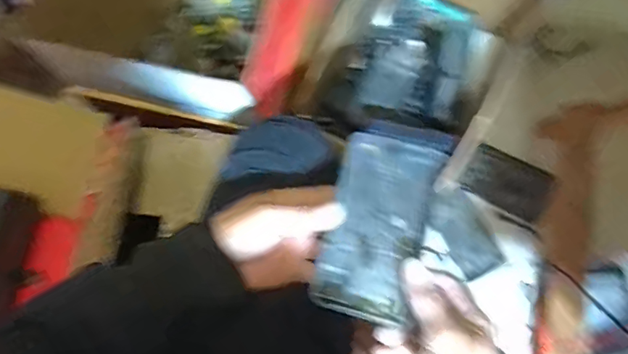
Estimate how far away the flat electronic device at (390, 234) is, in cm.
47.0
